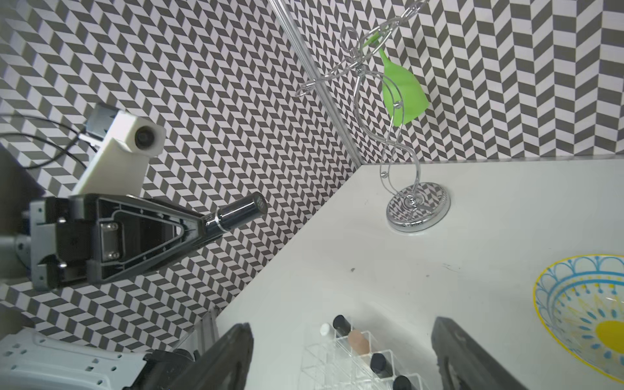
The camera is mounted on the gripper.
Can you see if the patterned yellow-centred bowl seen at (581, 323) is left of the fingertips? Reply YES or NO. NO
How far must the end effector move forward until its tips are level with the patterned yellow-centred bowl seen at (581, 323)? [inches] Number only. 3.8
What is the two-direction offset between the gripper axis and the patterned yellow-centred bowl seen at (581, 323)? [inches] 10.5 to the right and 4.9 down
